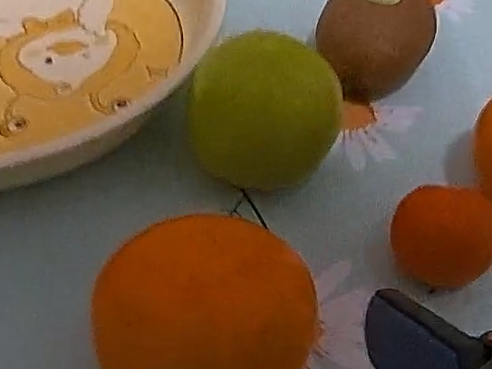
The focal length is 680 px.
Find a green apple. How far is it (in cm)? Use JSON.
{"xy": [262, 93], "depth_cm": 21.3}
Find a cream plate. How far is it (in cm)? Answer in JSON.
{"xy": [0, 48], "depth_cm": 30.3}
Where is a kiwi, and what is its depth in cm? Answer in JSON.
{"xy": [378, 24], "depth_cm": 25.9}
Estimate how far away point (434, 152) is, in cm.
24.9
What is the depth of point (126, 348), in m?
0.158
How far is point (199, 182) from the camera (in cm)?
24.6
